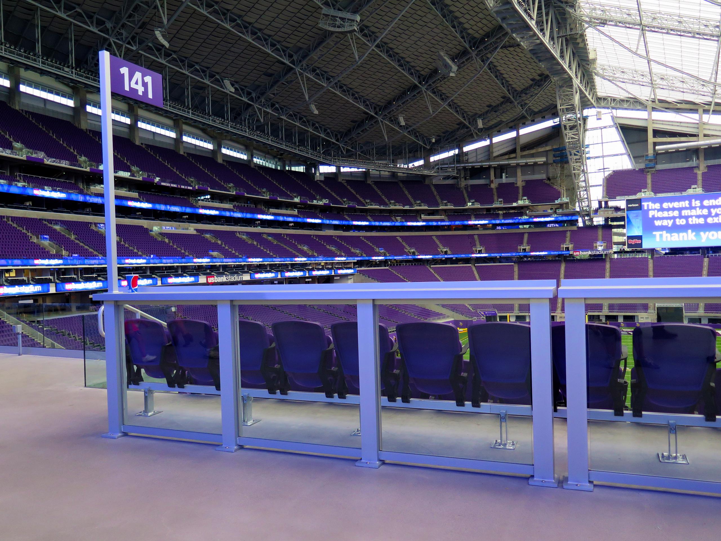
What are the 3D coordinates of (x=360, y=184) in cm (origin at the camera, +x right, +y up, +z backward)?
(-4, 884, -4944)

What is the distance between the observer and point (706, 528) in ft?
7.49

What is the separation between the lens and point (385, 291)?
3283 mm

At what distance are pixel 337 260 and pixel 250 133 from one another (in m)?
12.4

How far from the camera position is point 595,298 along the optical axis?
9.30 feet

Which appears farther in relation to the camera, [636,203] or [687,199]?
[636,203]

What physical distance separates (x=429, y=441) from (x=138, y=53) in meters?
28.1

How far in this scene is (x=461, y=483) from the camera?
2.89 m

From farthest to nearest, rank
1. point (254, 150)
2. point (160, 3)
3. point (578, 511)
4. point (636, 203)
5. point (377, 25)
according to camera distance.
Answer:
point (254, 150)
point (636, 203)
point (377, 25)
point (160, 3)
point (578, 511)

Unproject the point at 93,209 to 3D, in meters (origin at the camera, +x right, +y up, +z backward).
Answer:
(-15.94, 3.65, -28.88)

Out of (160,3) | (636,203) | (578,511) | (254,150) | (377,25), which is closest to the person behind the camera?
(578,511)

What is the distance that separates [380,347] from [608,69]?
3383 centimetres

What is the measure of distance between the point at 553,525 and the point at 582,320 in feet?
3.76

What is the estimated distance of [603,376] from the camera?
2924 millimetres

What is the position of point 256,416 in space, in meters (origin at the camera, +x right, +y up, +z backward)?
(-0.80, -1.11, -3.69)

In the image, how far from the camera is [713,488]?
2.59 metres

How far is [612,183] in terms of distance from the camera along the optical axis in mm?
44000

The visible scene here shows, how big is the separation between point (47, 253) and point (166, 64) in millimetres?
11634

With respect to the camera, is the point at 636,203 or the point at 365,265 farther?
the point at 365,265

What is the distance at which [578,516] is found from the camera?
2.45 m

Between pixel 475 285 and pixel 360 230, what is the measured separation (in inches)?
1816

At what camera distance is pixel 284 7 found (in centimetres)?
2342

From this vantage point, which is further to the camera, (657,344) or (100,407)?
(100,407)
